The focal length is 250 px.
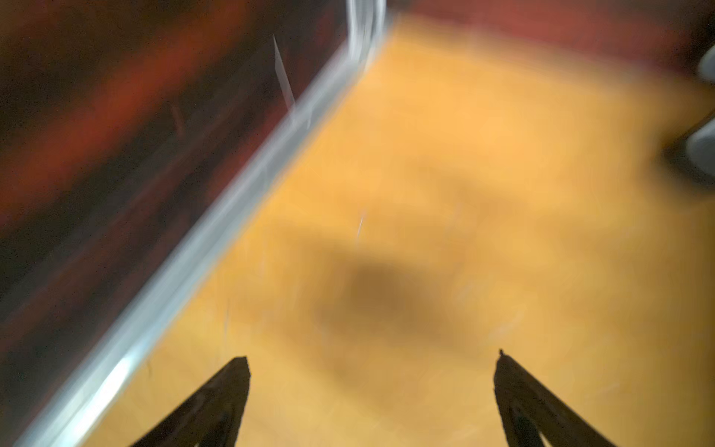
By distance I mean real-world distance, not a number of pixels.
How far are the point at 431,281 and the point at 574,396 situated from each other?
0.367 feet

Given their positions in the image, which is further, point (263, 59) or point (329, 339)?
point (263, 59)

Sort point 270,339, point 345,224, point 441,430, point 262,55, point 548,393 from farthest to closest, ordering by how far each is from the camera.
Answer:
point 262,55, point 345,224, point 270,339, point 441,430, point 548,393

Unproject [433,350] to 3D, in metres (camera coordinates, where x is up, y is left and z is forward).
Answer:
(-0.086, -0.052, 0.180)

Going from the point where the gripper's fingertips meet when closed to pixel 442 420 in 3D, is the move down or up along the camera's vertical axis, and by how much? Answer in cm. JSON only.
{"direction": "down", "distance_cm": 7.0}

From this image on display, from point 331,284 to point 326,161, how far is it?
0.120 meters

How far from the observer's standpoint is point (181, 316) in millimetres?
197

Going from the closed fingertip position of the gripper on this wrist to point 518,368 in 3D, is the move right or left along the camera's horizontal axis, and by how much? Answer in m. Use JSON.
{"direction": "right", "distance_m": 0.052}

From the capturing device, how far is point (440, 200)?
0.768ft

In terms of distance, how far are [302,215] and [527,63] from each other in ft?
1.095

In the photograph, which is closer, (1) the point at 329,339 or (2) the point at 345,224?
(1) the point at 329,339

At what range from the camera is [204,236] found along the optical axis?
9.57 inches

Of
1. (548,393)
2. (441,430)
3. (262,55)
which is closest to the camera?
(548,393)

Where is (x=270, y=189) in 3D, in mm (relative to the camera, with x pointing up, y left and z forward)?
(31, 89, 247)

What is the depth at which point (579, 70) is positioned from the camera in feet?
1.004

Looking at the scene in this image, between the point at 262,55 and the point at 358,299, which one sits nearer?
the point at 358,299

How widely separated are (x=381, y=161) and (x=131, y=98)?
0.205m

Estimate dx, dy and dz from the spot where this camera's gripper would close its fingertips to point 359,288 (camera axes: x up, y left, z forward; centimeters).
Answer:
(0.2, 0.1, 10.5)

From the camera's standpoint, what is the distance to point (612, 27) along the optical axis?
0.297 metres

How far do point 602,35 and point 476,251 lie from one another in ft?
1.057

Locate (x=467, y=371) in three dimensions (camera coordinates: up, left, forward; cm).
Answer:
(-9.7, -7.4, 17.4)

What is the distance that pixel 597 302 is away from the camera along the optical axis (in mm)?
190

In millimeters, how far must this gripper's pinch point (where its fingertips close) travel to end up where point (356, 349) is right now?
93

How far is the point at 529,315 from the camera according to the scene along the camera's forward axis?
7.40 inches

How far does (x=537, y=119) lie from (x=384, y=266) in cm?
23.5

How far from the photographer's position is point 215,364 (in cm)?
18.0

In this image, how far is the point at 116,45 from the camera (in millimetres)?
167
